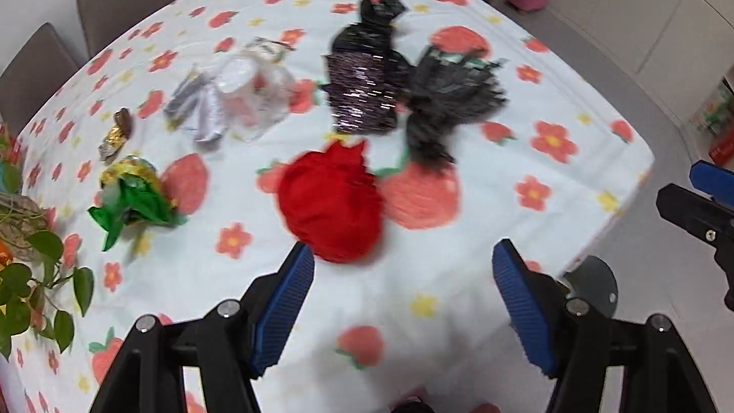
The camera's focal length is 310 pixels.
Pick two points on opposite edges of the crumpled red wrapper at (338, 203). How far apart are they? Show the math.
Physical size ≈ 6.7 cm
Edge pixels: (283, 220), (379, 191)
Apparent size = sqrt((379 - 283)^2 + (220 - 191)^2) = 100 px
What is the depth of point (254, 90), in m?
0.266
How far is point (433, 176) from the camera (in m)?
0.279
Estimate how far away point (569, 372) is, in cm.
5.0
